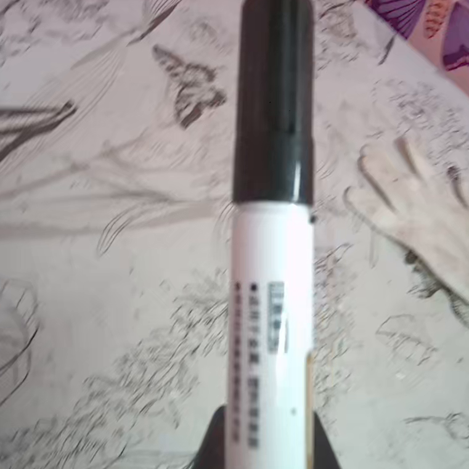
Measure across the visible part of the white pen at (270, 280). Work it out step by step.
True size ≈ 1.2 cm
Opposite edges: (229, 280), (312, 281)
Apparent size = √((312 - 229)² + (281 - 280)²) = 83 px
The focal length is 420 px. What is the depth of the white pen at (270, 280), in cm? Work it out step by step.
Depth = focal length · true size / apparent size = 420 · 1.2 / 83 = 6.1 cm
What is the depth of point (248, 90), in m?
0.065
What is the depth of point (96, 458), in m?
0.190
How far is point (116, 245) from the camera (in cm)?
25.1
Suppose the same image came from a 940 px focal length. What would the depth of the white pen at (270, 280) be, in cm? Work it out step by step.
Depth = focal length · true size / apparent size = 940 · 1.2 / 83 = 13.6 cm
